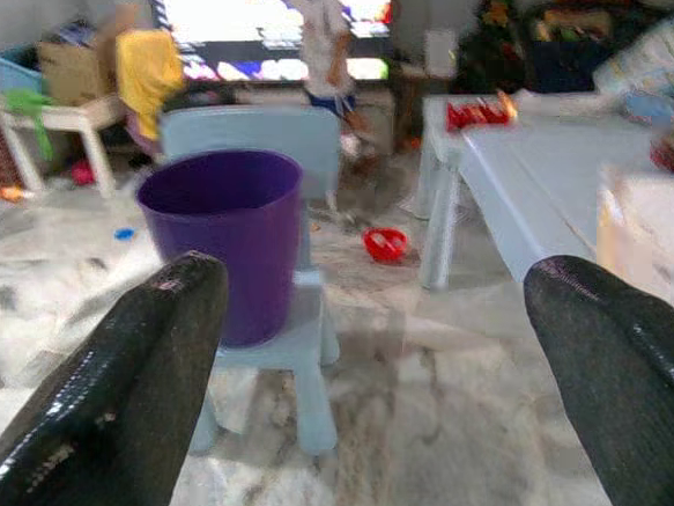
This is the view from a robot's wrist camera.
- range to the point at [460, 369]: 1.226 metres
- straight-line distance the point at [636, 328] to the point at [383, 379]: 1.186 metres
- more distant of the point at [213, 336] / the point at [400, 350]: The point at [400, 350]
- farther-by the point at [505, 415] vs the point at [250, 323]: 0.246 metres
